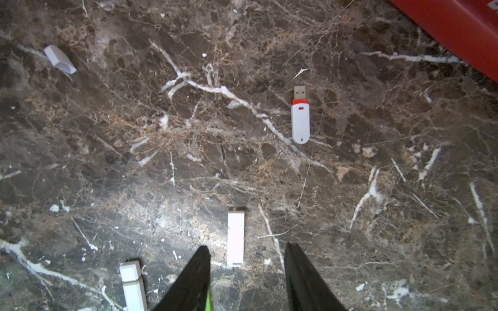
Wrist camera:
To stop the small white cap near <130, 271> from being pushed sideways into the white bar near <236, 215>, which side of the small white cap near <130, 271> should a stopper go on, right or left, as the camera sees it? Answer: right
Suppose someone mistakenly exchanged the positions of the usb drive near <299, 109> and the small white cap near <130, 271>. Would the usb drive end up on the left or right of the small white cap near <130, 271> from this camera's view? Answer: left
A scanner reads this picture one horizontal line at a time, beginning with the top line. Which of the small white cap near <130, 271> or the white bar does it reach first? Answer: the white bar
